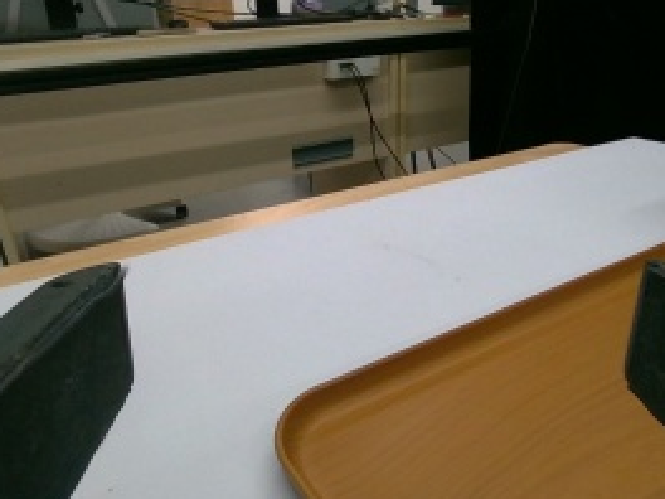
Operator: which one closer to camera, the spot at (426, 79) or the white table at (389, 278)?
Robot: white table at (389, 278)
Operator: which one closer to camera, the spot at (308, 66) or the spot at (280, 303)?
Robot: spot at (280, 303)
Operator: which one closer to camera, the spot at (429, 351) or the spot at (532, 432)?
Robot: spot at (532, 432)
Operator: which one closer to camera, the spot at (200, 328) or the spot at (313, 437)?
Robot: spot at (313, 437)
